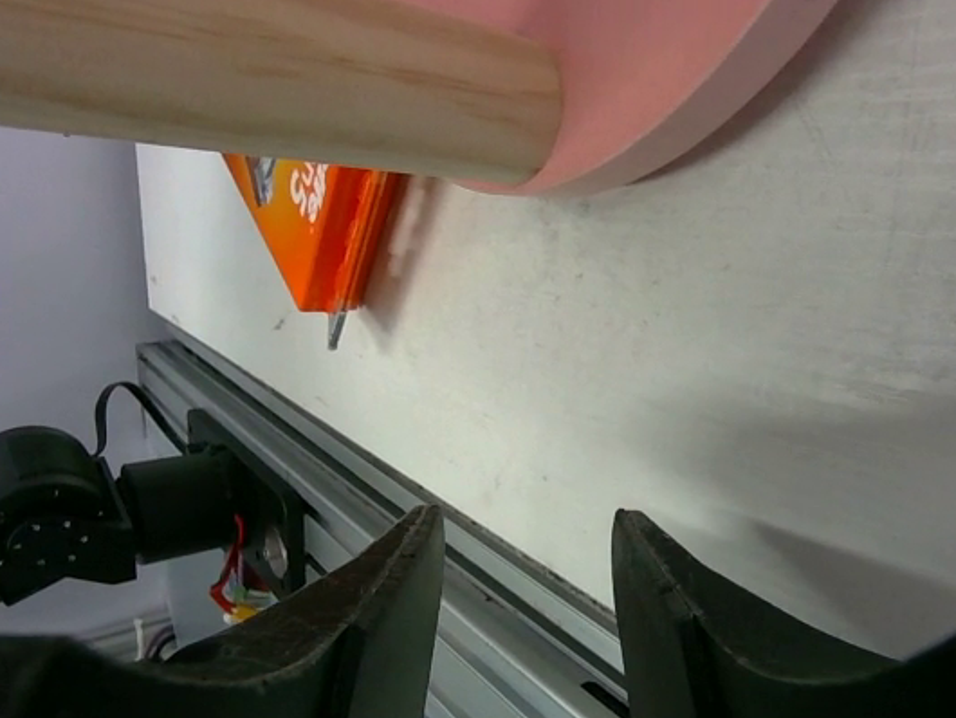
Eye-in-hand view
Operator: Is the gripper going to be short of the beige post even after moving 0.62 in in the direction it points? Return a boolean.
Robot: true
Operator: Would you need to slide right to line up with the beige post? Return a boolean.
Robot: false
